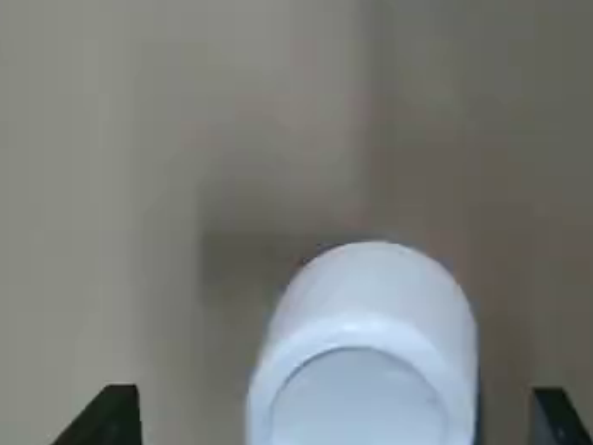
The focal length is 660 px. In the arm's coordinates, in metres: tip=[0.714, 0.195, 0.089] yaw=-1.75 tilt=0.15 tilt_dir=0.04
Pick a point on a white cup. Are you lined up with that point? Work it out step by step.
White cup: at (362, 401)
Where the gripper would land: (340, 397)
Offset right in the picture ≈ 0.005 m
Offset up in the picture ≈ -0.001 m
Picture right, in the arm's axes = (cos(yaw), sin(yaw)) = (cos(-1.75), sin(-1.75)) = (-0.178, -0.984)
Picture up, in the arm's axes = (-sin(yaw), cos(yaw)) = (0.984, -0.178)
Move = offset right × picture right + offset up × picture up = 0.005 × (-0.178, -0.984) + (-0.001) × (0.984, -0.178) = (-0.002, -0.005) m
Target = tip + move = (0.714, 0.195) + (-0.002, -0.005) = (0.712, 0.190) m
Distance to move = √((-0.002)² + (-0.005)²) = 0.005 m
Lined up (within 0.02 m)? 0.005 < 0.02, so yes
